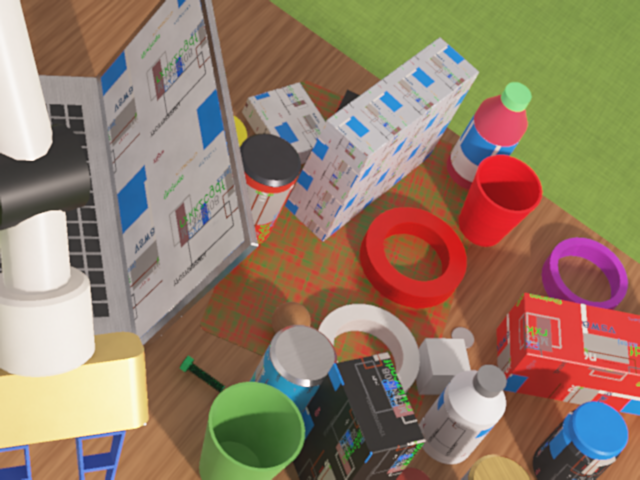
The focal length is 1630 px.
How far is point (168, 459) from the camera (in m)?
1.568
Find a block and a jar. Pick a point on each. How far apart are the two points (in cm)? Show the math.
Block: pixel (440, 364), depth ≈ 166.9 cm
Jar: pixel (582, 444), depth ≈ 159.7 cm
Gap in the image plane ≈ 15.2 cm
Depth gap = 166.9 - 159.7 = 7.2 cm
Distance = √(gap in the image plane² + depth gap²) = √(15.2² + 7.2²) = 16.8 cm
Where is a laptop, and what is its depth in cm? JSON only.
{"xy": [156, 172], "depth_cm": 163.6}
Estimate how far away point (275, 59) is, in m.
1.890
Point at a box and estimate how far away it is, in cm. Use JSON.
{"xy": [358, 424], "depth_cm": 146.0}
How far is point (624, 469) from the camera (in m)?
1.718
